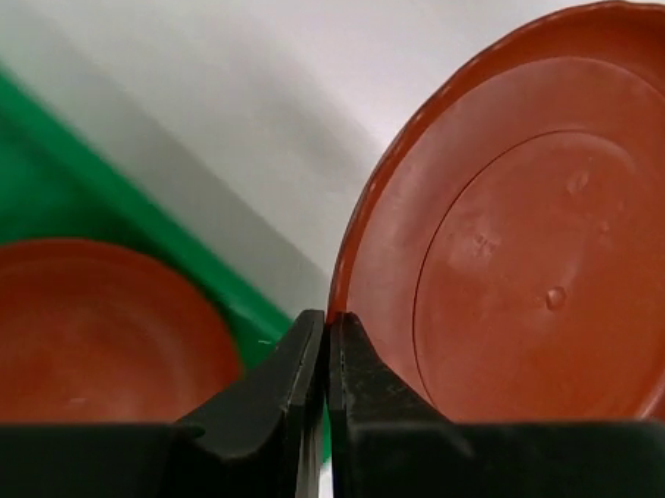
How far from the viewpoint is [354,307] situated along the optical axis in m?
0.143

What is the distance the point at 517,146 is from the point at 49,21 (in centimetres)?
25.1

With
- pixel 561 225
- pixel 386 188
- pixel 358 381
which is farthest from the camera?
pixel 561 225

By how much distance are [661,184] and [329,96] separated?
19.9 cm

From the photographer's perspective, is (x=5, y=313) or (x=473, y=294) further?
(x=5, y=313)

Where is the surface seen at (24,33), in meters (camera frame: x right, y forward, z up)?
(-0.152, 0.288, 0.107)

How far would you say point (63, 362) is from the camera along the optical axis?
0.295m

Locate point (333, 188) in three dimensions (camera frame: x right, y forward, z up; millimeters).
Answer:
(1, 337, 35)

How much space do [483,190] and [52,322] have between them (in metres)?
0.235

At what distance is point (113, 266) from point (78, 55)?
4.29 inches

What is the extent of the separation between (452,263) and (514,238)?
2.1 centimetres

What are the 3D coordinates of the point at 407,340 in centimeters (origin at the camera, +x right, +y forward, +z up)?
(2.0, 15.2, -2.4)

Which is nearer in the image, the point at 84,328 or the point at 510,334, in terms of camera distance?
the point at 510,334

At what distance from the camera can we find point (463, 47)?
13.95 inches

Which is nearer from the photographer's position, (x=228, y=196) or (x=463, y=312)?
(x=463, y=312)

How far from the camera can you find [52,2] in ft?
0.953

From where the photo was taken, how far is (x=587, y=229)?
168mm

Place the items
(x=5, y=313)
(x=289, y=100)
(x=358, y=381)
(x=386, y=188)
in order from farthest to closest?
(x=289, y=100) → (x=5, y=313) → (x=386, y=188) → (x=358, y=381)

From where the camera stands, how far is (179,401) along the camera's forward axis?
1.015 feet

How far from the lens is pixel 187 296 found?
11.86 inches

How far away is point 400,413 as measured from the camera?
8.0 cm

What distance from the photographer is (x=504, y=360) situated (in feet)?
0.542

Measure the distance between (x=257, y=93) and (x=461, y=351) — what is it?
0.700ft
